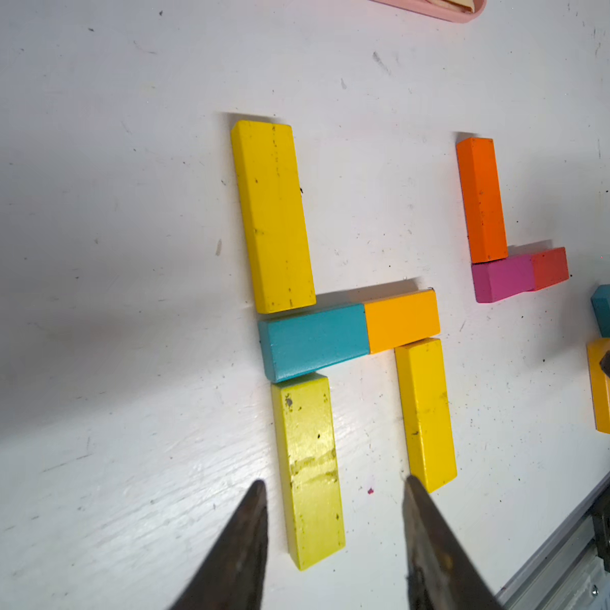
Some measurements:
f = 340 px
**Question:** What does the teal rectangular block at [309, 341] measure across? Round it. Use a full sentence.
**Answer:** The true width of the teal rectangular block at [309, 341] is 1 inch.

